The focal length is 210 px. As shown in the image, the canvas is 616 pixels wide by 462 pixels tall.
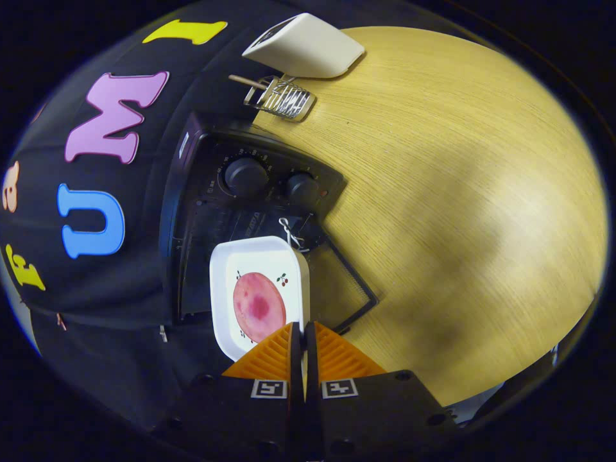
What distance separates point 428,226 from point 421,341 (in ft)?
0.51

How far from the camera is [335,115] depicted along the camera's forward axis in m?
0.29

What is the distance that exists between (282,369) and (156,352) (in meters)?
0.77

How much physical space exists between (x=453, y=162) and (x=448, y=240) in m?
0.10

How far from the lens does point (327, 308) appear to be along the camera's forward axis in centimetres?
29.1

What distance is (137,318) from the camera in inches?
21.18

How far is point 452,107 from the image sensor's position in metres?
0.16

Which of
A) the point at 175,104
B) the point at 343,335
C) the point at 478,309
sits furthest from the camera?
the point at 175,104

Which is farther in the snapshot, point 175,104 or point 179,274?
point 175,104

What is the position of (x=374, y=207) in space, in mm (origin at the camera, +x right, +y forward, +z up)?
(81, 248, 33)

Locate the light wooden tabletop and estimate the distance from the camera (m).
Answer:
[454,212], 0.178 m

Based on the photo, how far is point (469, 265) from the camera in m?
0.17

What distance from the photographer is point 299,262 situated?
0.15 meters

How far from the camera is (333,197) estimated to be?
0.27 meters

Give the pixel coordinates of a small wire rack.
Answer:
[282, 98]

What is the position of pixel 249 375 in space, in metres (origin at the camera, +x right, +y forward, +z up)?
(-0.027, 0.073, -0.077)

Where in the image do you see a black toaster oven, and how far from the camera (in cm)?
(210,192), 17.6 cm

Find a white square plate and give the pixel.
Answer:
[248,249]

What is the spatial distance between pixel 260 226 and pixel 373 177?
156 mm

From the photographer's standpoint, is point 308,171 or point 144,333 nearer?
point 308,171

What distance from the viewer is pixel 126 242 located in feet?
1.94

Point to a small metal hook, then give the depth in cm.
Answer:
(292,233), 26.2 cm
